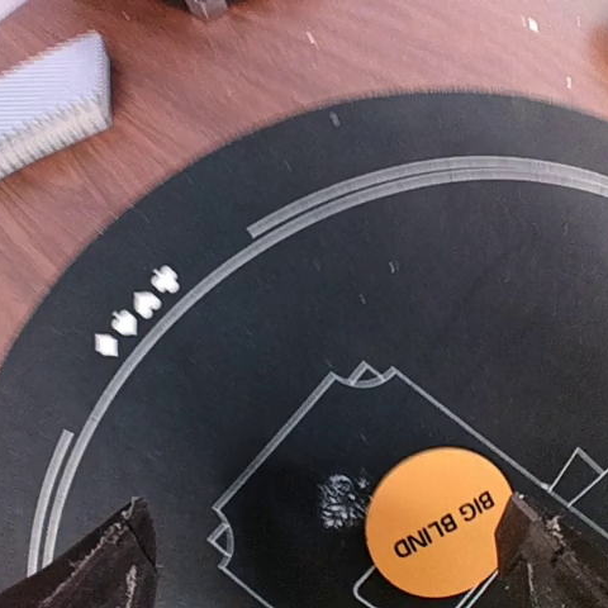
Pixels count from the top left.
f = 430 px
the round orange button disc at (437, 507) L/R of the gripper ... Right.
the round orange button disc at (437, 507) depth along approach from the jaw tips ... 2 centimetres.
